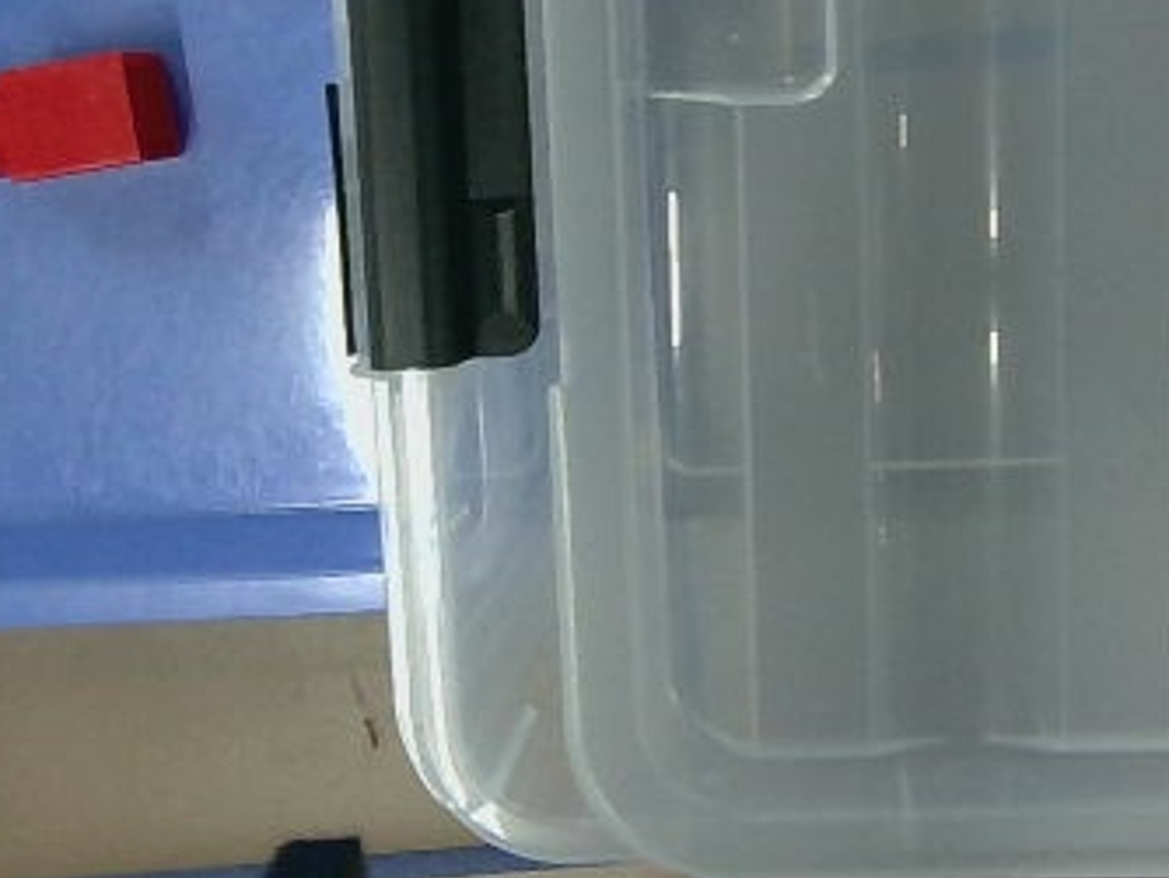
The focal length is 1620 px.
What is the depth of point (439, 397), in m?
0.32
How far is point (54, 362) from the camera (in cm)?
48.6
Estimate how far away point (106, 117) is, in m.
0.45
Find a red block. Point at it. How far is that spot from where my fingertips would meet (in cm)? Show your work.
Where the fingertips would meet: pixel (872, 849), depth ~ 16.0 cm
Red block: pixel (103, 106), depth ~ 45.0 cm
Forward = object depth - fingertip depth = 45.0 - 16.0 = 29.0 cm
Right of the fingertips ~ -19.2 cm
Down from the fingertips ~ -10.1 cm
Total distance = sqrt(forward**2 + right**2 + down**2) = sqrt(29.0**2 + (-19.2)**2 + (-10.1)**2) = 36.2 cm
